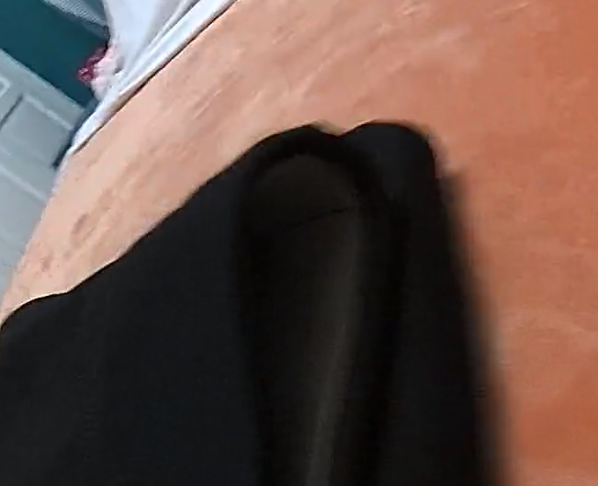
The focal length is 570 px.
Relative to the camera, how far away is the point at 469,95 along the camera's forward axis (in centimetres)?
23.4

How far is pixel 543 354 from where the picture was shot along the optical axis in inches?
5.29

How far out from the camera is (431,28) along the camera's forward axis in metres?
0.307

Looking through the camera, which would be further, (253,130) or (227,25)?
(227,25)

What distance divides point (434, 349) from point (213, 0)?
0.980 meters

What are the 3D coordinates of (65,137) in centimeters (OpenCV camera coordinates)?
(-103.1, -50.6, 237.6)

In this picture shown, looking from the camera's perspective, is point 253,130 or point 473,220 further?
point 253,130

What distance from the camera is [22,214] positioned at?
6.583 feet

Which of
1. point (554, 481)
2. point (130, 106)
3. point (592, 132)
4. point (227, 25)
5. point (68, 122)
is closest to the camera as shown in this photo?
point (554, 481)

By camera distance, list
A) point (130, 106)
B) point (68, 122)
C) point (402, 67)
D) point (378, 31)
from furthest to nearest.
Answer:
point (68, 122), point (130, 106), point (378, 31), point (402, 67)

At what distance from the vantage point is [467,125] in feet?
0.728

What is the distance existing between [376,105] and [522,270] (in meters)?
0.155

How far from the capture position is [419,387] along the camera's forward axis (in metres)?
0.135

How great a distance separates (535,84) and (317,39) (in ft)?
0.869

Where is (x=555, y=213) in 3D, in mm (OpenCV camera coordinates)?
(76, -11, 161)

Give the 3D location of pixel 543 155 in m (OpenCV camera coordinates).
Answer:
(0.081, -0.032, 0.180)

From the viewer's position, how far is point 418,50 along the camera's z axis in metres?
0.299

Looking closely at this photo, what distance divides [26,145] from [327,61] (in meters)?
2.159

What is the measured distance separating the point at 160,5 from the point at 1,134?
53.67 inches

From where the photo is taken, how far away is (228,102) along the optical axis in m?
0.502

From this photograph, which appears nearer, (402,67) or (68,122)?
(402,67)

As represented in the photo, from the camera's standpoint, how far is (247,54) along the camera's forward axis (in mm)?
576

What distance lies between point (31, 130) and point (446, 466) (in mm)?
2497
